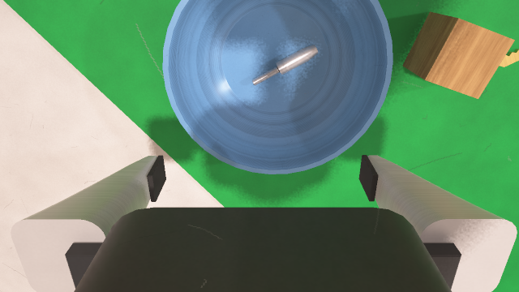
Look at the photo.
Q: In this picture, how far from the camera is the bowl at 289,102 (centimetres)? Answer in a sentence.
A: In this image, the depth of the bowl at 289,102 is roughly 23.3 cm.
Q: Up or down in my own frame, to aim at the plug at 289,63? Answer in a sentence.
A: Per the wrist feed, pointing the jaws at the plug at 289,63 needs a move up.
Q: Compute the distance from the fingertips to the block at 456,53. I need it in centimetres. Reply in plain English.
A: Straight-line range from the fingertips to the block at 456,53: 12.0 cm.
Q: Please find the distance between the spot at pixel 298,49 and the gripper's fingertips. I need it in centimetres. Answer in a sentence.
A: The gap from the gripper tips to the spot at pixel 298,49 is around 8.7 cm.
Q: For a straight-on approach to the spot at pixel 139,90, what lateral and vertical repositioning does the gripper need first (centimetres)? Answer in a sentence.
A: To point right at the spot at pixel 139,90, I need to shift 7.9 cm to the left and 1.3 cm up.
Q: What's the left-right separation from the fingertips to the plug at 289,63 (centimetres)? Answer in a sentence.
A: To line the gripper up with the plug at 289,63, it needs to move 1.6 cm to the right.
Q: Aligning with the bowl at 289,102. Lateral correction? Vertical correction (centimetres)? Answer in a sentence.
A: The lateral and vertical move bringing the gripper in line with the bowl at 289,102 is 1.8 cm to the right and 0.6 cm up.
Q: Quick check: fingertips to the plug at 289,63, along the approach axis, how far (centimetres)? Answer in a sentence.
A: The forward offset of the plug at 289,63 from the gripper's fingertips along the gripper's axis is 6.7 cm.
